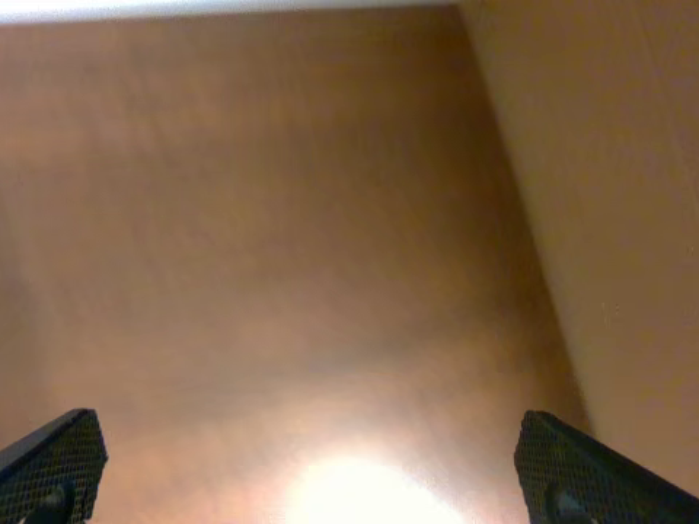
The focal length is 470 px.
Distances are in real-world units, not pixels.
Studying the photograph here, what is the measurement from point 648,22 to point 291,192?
37.7cm

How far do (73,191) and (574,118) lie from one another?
0.534 metres

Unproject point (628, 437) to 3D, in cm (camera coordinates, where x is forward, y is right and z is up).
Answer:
(58.7, 32.6, -20.7)

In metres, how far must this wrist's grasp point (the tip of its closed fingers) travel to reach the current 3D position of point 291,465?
0.399

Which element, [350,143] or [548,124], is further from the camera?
[548,124]

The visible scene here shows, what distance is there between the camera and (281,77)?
519 mm

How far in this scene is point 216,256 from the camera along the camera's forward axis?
0.458 m

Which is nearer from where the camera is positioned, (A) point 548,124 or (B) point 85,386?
(B) point 85,386

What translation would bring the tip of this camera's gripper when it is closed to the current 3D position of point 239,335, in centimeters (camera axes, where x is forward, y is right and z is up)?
(36.1, -9.9, -3.8)

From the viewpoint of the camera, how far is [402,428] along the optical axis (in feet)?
1.670

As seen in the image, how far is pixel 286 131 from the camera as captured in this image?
0.511m

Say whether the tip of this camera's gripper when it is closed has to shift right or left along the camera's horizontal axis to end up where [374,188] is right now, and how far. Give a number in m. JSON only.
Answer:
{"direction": "right", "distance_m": 0.037}

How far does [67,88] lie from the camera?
1.400 ft

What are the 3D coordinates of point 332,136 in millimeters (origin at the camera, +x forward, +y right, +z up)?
(533, -20, 142)

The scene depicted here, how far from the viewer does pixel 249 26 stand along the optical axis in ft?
1.686

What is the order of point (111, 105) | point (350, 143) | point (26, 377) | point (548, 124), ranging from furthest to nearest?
point (548, 124)
point (350, 143)
point (111, 105)
point (26, 377)

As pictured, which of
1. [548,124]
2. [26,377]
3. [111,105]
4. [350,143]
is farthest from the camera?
[548,124]

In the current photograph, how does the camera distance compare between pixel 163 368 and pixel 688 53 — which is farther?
pixel 688 53

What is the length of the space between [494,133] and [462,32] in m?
0.141

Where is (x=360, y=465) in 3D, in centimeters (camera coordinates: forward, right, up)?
(48.4, 1.0, -20.7)

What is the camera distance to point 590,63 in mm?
524

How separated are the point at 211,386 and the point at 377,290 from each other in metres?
0.202

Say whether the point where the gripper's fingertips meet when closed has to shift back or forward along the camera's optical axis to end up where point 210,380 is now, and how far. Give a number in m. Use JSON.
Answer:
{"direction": "forward", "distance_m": 0.343}

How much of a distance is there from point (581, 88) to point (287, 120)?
323mm

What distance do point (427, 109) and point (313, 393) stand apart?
365 millimetres

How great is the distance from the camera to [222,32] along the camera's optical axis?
50.0 cm

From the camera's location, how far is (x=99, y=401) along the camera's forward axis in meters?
0.397
